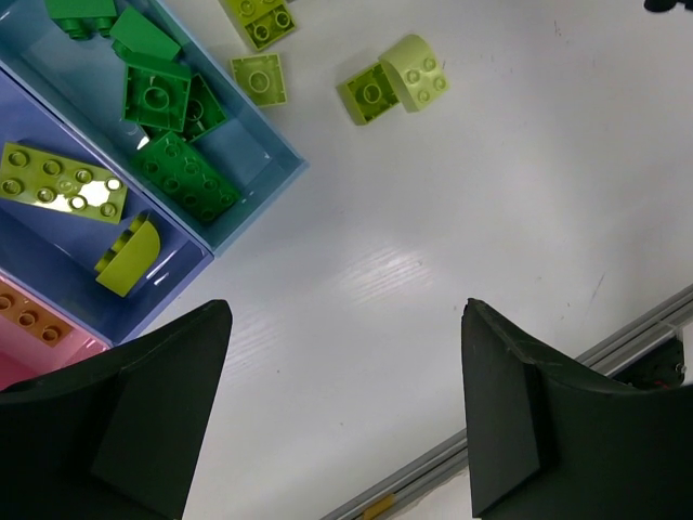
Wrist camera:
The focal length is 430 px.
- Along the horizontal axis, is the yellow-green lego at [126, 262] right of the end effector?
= no
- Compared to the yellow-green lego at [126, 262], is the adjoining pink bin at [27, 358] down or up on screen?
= down
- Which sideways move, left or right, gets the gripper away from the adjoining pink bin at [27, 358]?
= right
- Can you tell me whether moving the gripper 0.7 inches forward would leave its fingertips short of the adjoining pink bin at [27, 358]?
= yes
